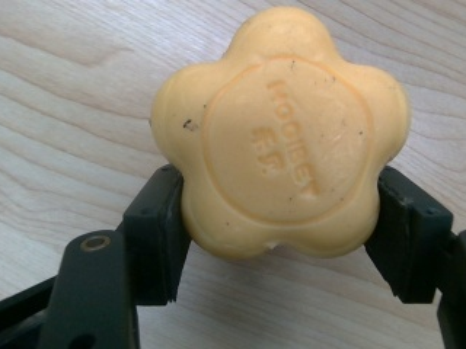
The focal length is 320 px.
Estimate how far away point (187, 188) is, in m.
0.072
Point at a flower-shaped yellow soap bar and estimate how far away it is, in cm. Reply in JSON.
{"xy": [280, 119], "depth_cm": 6.3}
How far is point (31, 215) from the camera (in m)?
0.124
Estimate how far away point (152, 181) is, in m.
0.082
